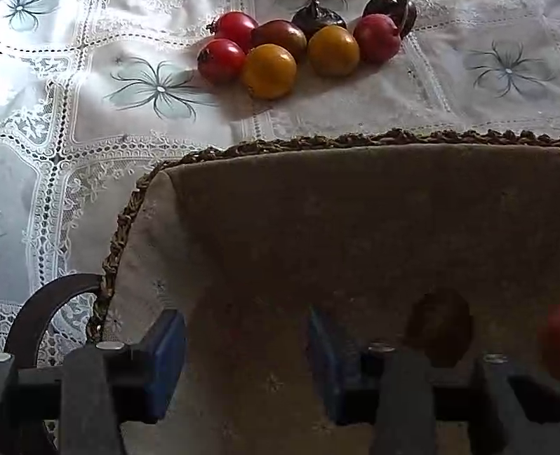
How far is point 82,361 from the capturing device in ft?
0.310

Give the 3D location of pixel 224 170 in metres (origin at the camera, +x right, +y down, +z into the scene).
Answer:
(-0.022, -0.023, 0.211)

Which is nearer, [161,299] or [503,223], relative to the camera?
[161,299]

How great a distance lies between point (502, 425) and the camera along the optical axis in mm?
71

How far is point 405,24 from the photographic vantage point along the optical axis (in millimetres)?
384

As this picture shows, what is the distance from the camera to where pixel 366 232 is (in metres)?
0.241

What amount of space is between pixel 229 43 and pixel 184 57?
0.144 ft

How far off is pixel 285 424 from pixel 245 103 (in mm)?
215

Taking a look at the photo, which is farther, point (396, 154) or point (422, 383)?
point (396, 154)

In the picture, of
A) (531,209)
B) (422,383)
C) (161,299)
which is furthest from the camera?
(531,209)

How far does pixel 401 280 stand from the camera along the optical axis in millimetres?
265

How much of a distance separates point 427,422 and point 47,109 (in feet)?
1.062

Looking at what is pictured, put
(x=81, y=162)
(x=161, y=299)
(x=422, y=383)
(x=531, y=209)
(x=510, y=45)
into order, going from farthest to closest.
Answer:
(x=510, y=45), (x=81, y=162), (x=531, y=209), (x=161, y=299), (x=422, y=383)

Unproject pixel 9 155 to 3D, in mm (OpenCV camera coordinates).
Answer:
(-159, -41, 278)

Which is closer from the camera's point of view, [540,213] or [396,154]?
[396,154]

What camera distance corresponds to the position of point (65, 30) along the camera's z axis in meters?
0.384

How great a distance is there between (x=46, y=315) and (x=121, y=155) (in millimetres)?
162

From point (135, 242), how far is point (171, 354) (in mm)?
85

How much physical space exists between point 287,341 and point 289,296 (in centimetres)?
2.3

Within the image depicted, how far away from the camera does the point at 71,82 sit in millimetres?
330

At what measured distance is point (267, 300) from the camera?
10.56 inches

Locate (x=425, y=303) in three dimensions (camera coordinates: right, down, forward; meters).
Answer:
(0.076, 0.040, 0.266)

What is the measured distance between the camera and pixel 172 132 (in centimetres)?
31.3
